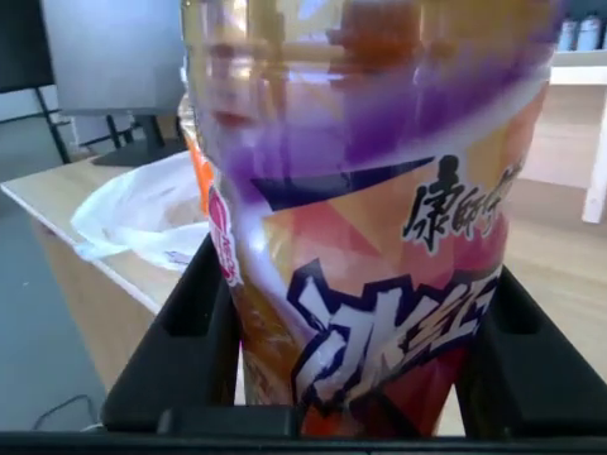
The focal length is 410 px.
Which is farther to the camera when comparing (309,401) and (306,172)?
(309,401)

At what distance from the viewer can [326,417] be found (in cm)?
8.4

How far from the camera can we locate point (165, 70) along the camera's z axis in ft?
2.974

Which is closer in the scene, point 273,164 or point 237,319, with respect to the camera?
point 273,164

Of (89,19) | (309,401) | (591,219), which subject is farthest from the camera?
(89,19)

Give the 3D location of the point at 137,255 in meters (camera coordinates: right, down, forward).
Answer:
(-0.220, 0.038, 0.549)

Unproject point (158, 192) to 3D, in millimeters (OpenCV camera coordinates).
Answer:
(-216, -51, 619)

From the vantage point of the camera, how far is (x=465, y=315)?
78 millimetres

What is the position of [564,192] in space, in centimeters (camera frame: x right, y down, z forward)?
(35.1, -4.7, 54.7)

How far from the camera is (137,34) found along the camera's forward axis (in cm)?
92.3

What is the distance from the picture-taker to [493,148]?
6.3 cm

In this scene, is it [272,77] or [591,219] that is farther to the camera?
[591,219]

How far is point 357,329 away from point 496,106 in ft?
0.139

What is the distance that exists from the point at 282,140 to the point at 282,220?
13 millimetres

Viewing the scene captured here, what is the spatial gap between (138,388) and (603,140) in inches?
20.14

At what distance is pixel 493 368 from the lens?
0.074 metres

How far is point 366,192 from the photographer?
62 mm

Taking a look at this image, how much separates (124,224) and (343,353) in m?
0.542

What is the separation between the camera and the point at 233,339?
0.298 feet

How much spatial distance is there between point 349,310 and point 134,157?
1.008 metres

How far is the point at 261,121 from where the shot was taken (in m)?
0.060

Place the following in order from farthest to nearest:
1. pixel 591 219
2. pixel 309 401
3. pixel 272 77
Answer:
pixel 591 219 → pixel 309 401 → pixel 272 77

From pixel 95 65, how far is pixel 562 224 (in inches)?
41.62
